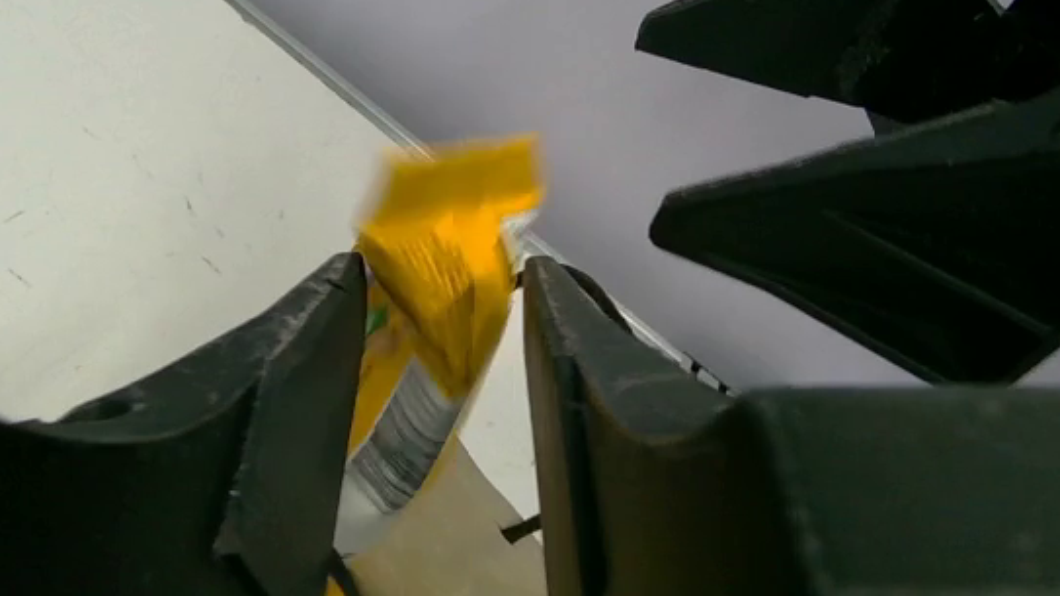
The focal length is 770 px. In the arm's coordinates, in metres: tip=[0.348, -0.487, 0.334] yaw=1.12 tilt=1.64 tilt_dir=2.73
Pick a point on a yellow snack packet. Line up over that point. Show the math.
Yellow snack packet: at (438, 247)
Going straight down, the gripper lands at: (441, 271)
Gap right in the picture ≈ -0.004 m
Gap up in the picture ≈ 0.000 m
Picture right, in the arm's axes = (cos(yaw), sin(yaw)) = (cos(1.12), sin(1.12)) = (0.436, 0.900)
Picture up, in the arm's axes = (-sin(yaw), cos(yaw)) = (-0.900, 0.436)
Move = gap right * picture right + gap up * picture up = -0.004 * (0.436, 0.900) + 0.000 * (-0.900, 0.436) = (-0.002, -0.004) m
New position = tip + move = (0.348, -0.487) + (-0.002, -0.004) = (0.346, -0.491) m
Length of the move = sqrt((-0.002)^2 + (-0.004)^2) = 0.004 m
Lined up to begin with (within 0.02 m)? 0.004 < 0.02, so yes
